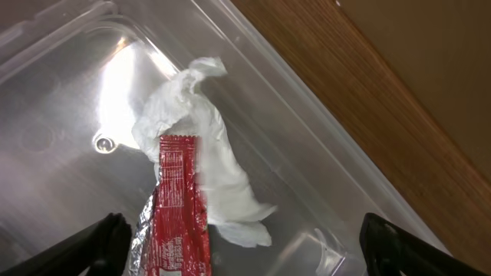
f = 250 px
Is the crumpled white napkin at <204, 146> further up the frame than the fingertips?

yes

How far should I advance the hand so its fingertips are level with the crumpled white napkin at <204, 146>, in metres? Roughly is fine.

0.08 metres

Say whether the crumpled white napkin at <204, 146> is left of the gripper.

yes

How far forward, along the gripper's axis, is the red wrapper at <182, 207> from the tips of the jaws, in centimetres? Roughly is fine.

6 centimetres

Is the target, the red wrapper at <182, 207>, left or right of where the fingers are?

left

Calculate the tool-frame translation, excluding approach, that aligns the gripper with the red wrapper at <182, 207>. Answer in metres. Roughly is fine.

left: 0.04 metres, down: 0.04 metres

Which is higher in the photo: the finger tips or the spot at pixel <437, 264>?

the finger tips

